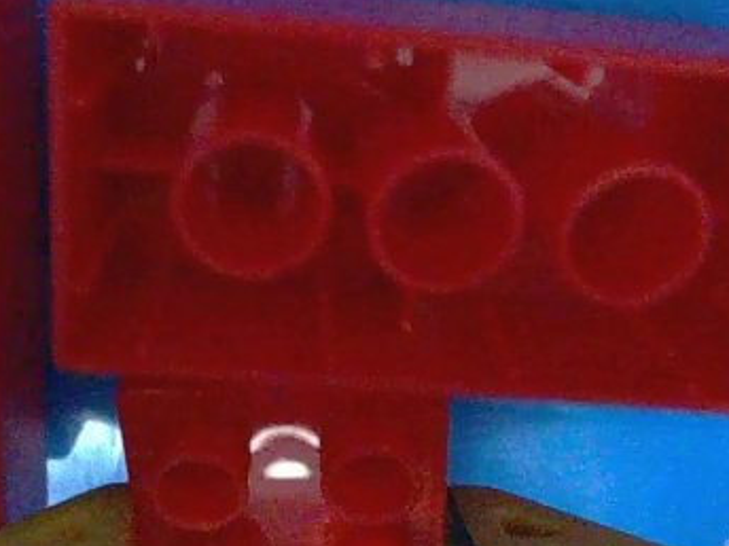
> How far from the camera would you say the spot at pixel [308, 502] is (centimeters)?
8.4 cm.
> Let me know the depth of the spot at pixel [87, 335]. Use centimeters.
7.1 cm.
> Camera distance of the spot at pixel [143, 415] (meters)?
0.079 m.
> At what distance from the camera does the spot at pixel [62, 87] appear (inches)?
2.4 in.
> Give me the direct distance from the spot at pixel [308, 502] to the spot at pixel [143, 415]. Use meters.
0.019 m.
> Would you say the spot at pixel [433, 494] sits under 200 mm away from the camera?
Yep.
